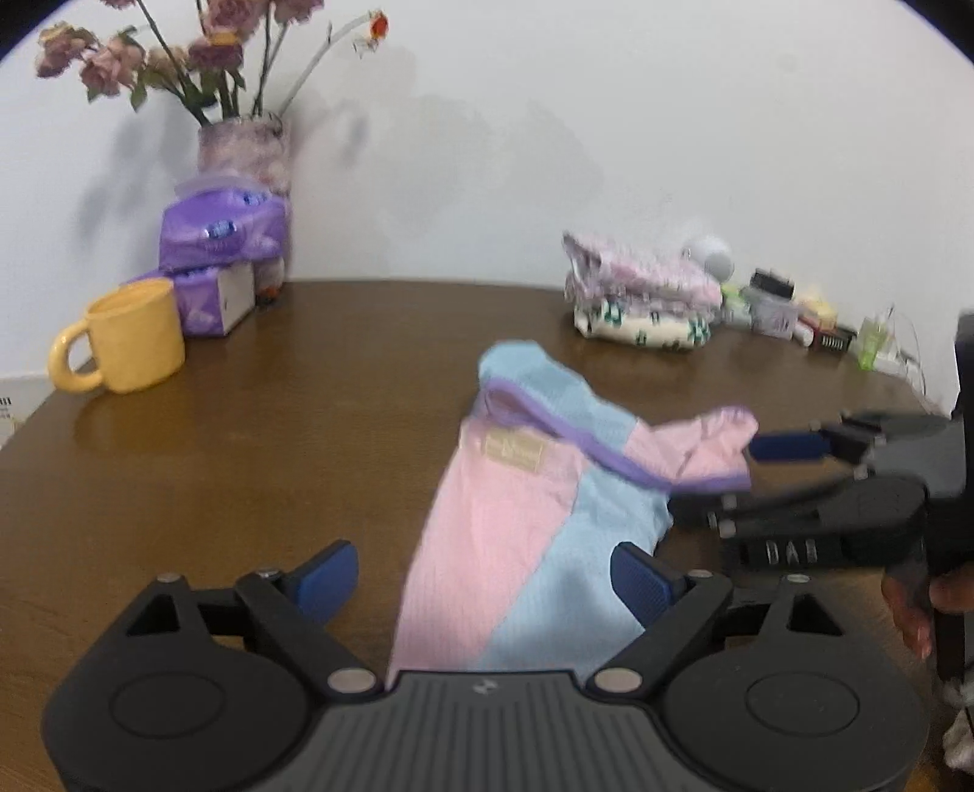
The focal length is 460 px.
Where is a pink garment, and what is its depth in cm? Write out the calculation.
Pixel: (495, 518)
Edge pixels: (421, 541), (526, 580)
Apparent size = √((526 − 421)² + (580 − 541)²) = 112 px
True size ≈ 5.3 cm
Depth = focal length × true size ÷ apparent size = 460 × 5.3 ÷ 112 = 21.8 cm
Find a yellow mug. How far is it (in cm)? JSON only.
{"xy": [133, 331], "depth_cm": 29.2}
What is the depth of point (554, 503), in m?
0.240
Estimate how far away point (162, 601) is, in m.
0.073
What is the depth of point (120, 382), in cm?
30.0
